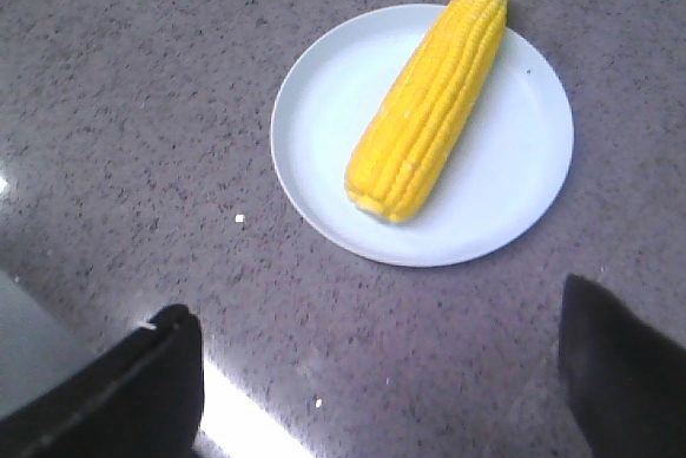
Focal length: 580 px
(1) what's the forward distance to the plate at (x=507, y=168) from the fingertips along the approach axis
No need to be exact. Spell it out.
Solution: twenty-four centimetres
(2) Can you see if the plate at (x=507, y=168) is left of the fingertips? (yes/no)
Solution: no
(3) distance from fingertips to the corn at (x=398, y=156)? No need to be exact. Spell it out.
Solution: twenty-one centimetres
